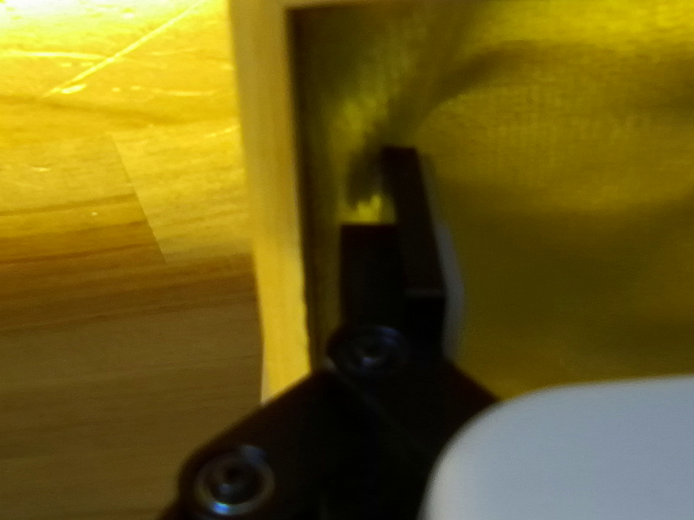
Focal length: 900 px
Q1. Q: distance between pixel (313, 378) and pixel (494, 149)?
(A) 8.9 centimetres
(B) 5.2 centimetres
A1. A

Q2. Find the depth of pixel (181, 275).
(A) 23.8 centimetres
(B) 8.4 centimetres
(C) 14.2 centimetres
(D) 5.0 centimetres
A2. A

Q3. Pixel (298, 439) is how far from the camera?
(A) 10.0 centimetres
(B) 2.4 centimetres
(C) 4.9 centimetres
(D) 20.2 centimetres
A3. A

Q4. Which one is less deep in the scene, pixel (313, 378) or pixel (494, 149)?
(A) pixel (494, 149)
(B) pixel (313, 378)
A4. B

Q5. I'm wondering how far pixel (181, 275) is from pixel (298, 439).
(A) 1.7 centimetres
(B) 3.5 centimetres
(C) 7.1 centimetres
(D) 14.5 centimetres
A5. D

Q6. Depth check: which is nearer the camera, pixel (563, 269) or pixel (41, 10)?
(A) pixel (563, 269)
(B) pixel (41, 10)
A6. B

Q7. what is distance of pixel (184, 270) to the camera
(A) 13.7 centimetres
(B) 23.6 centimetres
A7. B

